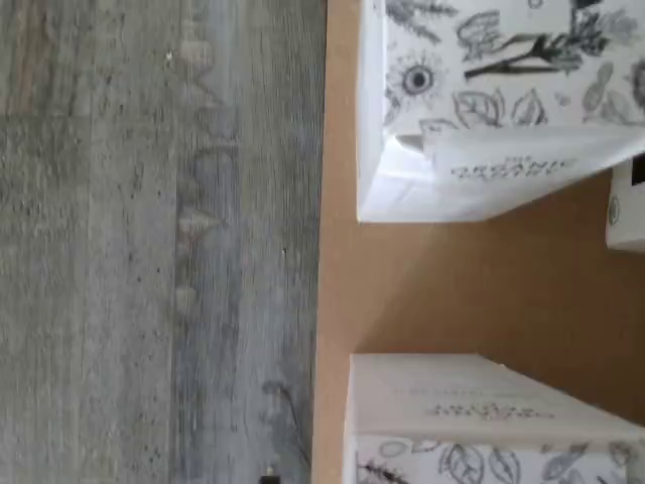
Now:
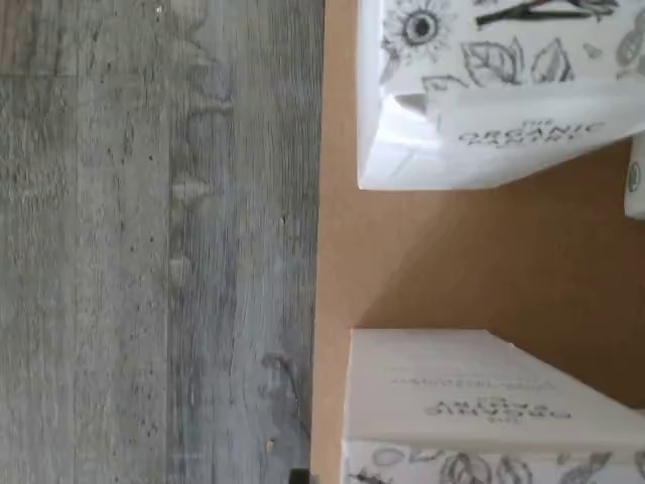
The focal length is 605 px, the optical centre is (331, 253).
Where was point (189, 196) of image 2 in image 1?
[195, 229]
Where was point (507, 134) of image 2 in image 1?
[493, 169]
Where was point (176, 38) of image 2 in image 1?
[185, 83]
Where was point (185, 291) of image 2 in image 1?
[190, 320]
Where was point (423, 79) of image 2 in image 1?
[420, 122]
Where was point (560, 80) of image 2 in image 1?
[536, 123]
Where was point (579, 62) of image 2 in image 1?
[552, 108]
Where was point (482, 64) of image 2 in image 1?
[470, 109]
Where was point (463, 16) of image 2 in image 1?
[453, 71]
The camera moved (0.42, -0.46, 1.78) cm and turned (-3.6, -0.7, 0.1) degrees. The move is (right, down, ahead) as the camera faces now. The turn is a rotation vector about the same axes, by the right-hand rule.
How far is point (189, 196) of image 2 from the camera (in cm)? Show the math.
Same point in image 1: (195, 229)
Lens distortion: small
With the camera's turn undone = (195, 229) rotated by (3.6, 0.7, -0.1) degrees = (202, 191)
Disparity in x = 202 - 189 = 13 px
Pixels from centre = 202 - 331 = -129 px
Depth = (focal length * move right - pixels from centre * move ahead) / disparity = (605 * 0.42 - (-129) * 1.78) / 13 = (254.1 - (-229.62)) / 13 = 483.72 / 13 = 37.2 cm
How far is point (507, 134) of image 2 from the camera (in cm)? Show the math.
Same point in image 1: (493, 169)
Lens distortion: small
With the camera's turn undone = (493, 169) rotated by (3.6, 0.7, -0.1) degrees = (503, 129)
Disparity in y = 129 - 134 = -5 px, too small to triangulate
Estimated depth ≈ 13.0 cm
